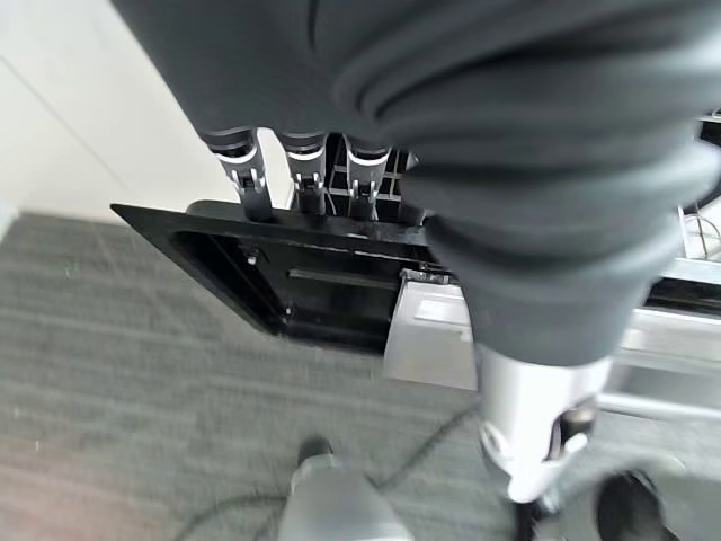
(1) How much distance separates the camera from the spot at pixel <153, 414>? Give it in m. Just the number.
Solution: 0.708
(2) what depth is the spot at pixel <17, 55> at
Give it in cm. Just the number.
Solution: 43.8
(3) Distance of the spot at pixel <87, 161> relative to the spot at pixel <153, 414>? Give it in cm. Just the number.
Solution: 49.6
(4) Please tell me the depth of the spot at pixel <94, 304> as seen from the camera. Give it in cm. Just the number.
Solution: 80.6
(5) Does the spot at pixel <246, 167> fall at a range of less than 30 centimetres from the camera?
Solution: Yes.
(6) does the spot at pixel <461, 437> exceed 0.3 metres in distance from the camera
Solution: Yes.
